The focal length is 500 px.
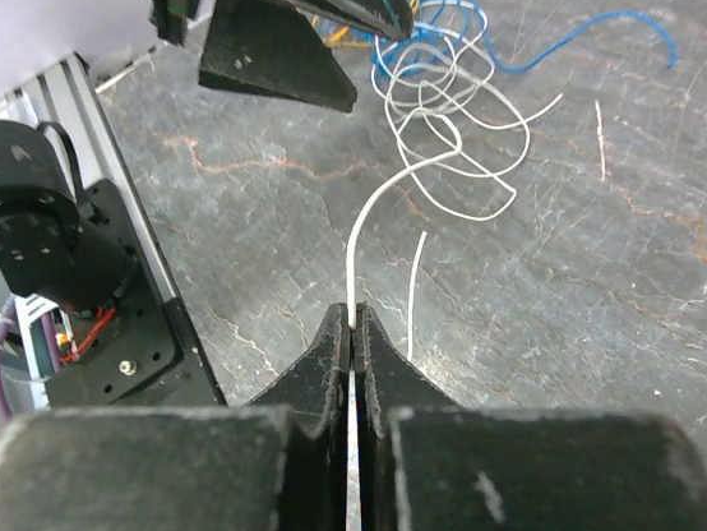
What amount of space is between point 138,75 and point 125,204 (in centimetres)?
16.3

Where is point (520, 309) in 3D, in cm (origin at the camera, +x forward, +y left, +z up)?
(30.6, -10.3, -2.7)

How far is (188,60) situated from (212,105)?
0.08 metres

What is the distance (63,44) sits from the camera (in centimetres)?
54.2

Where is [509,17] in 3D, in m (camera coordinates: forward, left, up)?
(0.409, -0.130, 0.207)

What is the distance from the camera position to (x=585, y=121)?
34.8 centimetres

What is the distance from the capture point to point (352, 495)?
0.273 ft

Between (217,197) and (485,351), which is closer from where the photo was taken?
(485,351)

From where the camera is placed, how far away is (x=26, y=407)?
0.37 metres

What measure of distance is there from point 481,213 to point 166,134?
297 millimetres

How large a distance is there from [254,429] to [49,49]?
25.56 inches

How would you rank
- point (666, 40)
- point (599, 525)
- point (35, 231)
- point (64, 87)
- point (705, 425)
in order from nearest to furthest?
1. point (599, 525)
2. point (705, 425)
3. point (35, 231)
4. point (666, 40)
5. point (64, 87)

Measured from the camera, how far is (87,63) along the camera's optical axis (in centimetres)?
56.4

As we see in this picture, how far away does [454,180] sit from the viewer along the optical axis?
356 millimetres

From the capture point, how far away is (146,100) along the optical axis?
0.49m

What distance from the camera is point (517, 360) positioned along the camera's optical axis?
11.57 inches

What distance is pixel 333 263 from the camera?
1.160 ft

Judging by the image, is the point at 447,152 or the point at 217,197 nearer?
the point at 447,152

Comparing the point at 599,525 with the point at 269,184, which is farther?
the point at 269,184

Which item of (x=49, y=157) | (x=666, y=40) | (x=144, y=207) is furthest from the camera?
(x=144, y=207)

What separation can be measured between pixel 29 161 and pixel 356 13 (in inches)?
8.63

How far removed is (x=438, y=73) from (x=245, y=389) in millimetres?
286

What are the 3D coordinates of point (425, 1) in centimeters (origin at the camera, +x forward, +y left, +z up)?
(44.1, -6.5, 23.7)
